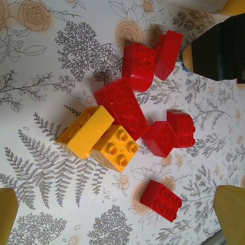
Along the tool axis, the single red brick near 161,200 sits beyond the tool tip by 10.3 cm.
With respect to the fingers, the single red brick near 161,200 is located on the right.
